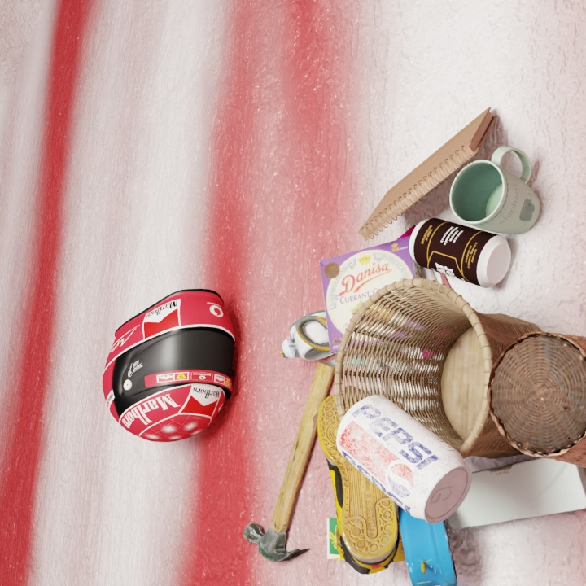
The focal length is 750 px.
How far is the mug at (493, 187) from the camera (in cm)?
96.2
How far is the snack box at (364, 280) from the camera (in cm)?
107.8
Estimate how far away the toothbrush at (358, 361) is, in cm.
114.8
